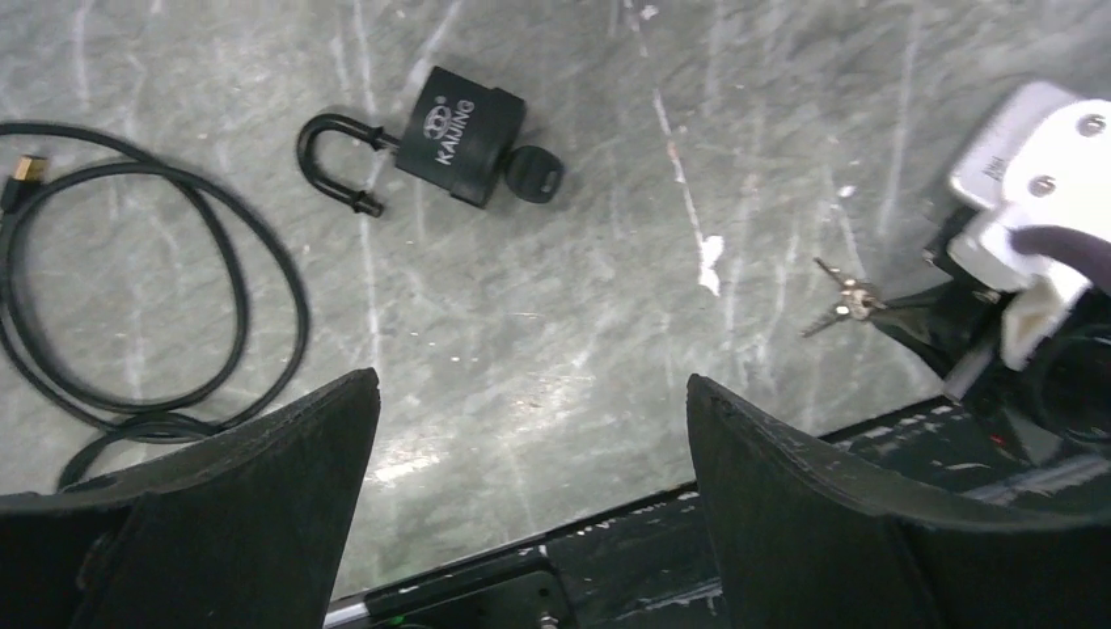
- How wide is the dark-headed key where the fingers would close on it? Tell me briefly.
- Somewhere near 30 millimetres.
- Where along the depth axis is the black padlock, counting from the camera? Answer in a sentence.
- The depth is 268 millimetres.
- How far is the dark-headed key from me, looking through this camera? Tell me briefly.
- 280 millimetres or so.
